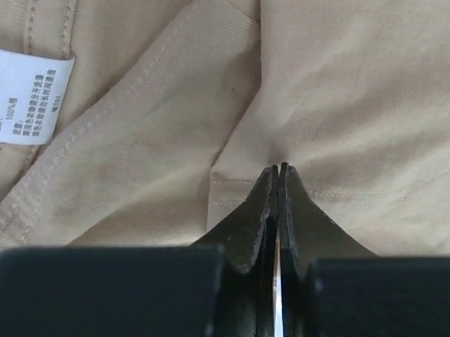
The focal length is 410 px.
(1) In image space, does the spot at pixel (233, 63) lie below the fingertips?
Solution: no
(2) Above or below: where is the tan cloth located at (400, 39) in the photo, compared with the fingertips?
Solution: above
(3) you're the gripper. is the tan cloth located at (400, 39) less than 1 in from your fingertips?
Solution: no
